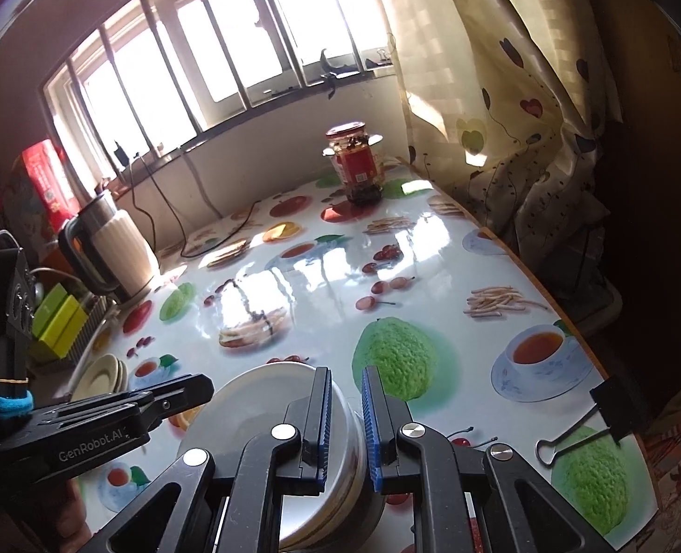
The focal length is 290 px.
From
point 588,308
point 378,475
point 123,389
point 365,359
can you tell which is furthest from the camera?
point 588,308

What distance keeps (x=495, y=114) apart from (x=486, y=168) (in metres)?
0.120

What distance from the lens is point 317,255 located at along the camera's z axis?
1.294ft

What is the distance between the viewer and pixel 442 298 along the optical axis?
0.878 feet

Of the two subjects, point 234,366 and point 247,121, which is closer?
point 234,366

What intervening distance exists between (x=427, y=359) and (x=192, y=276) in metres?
0.437

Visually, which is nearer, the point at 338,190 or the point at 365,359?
the point at 365,359

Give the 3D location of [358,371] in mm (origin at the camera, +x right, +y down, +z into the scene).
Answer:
(15, 81, 236)

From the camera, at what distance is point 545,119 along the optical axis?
401 millimetres

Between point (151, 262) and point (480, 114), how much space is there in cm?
71.2

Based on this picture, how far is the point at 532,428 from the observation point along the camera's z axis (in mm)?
147

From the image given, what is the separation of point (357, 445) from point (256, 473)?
0.067m

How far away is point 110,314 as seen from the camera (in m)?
0.508

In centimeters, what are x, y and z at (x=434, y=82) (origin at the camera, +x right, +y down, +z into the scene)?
(17.5, -37.3, 43.3)

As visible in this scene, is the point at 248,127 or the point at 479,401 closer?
the point at 479,401

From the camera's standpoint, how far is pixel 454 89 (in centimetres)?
41.0

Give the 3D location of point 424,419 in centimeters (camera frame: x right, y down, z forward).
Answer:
(6.2, 10.4, 18.5)

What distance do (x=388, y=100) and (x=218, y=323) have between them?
606mm

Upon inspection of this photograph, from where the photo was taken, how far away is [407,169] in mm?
556

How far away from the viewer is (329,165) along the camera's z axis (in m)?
0.666

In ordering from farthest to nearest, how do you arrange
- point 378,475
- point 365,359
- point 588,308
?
point 588,308 → point 365,359 → point 378,475

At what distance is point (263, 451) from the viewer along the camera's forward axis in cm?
6.5

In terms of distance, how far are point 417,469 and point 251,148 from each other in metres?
0.708
